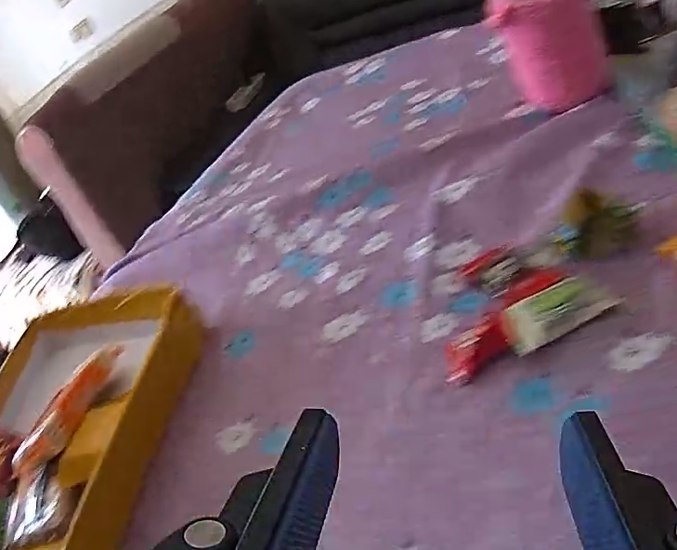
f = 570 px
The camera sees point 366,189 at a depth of 466 mm.
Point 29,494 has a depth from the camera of 364 mm.
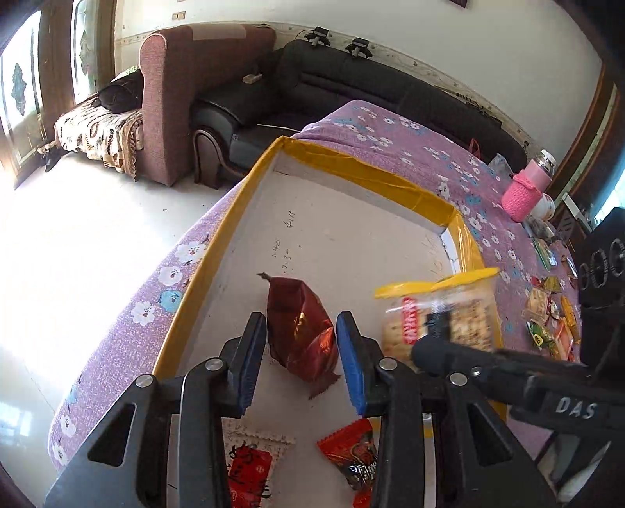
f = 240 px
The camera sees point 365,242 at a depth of 216 mm.
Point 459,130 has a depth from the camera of 1079 mm.
